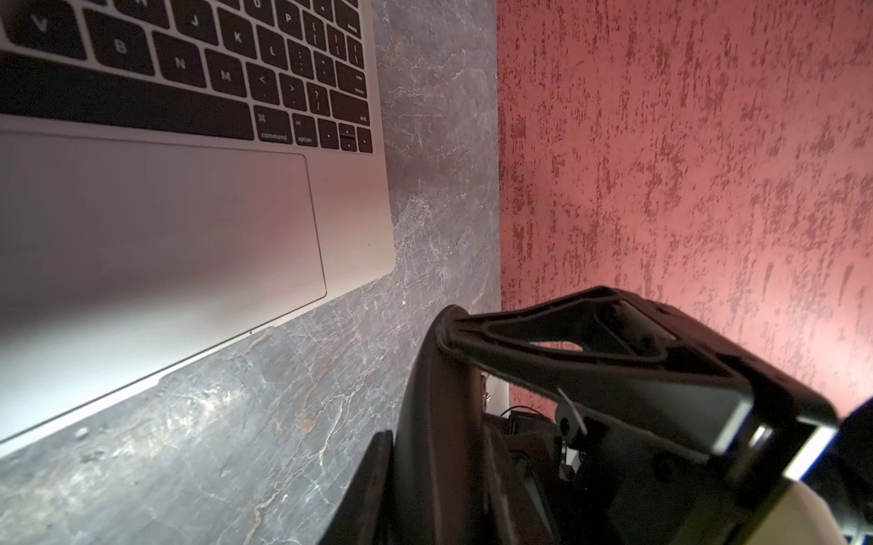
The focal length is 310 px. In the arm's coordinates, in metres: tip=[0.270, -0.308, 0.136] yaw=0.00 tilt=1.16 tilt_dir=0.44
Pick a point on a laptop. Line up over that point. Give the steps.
Laptop: pixel (195, 212)
Where the gripper would land: (201, 374)
Offset right in the picture: about -0.004 m
Offset up in the picture: about 0.072 m
Picture right, in the arm's axes = (cos(yaw), sin(yaw)) = (cos(0.00), sin(0.00)) = (1.000, 0.000)
Picture up, in the arm's axes = (-sin(yaw), cos(yaw)) = (0.000, 1.000)
Move = offset right * picture right + offset up * picture up = -0.004 * (1.000, 0.000) + 0.072 * (0.000, 1.000) = (-0.004, 0.072) m
Target = tip + move = (0.270, -0.308) + (-0.004, 0.072) = (0.266, -0.236) m
Length of the move = sqrt((-0.004)^2 + 0.072^2) = 0.072 m
Lined up to begin with (within 0.02 m)? 0.072 >= 0.02, so no
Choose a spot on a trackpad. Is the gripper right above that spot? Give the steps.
Trackpad: pixel (159, 250)
Where the gripper would land: (201, 374)
Offset right in the picture: about -0.018 m
Offset up in the picture: about 0.056 m
Picture right, in the arm's axes = (cos(yaw), sin(yaw)) = (cos(0.00), sin(0.00)) = (1.000, 0.000)
Picture up, in the arm's axes = (-sin(yaw), cos(yaw)) = (0.000, 1.000)
Move = offset right * picture right + offset up * picture up = -0.018 * (1.000, 0.000) + 0.056 * (0.000, 1.000) = (-0.018, 0.056) m
Target = tip + move = (0.270, -0.308) + (-0.018, 0.056) = (0.252, -0.252) m
Length of the move = sqrt((-0.018)^2 + 0.056^2) = 0.059 m
Lined up (within 0.02 m)? 0.059 >= 0.02, so no
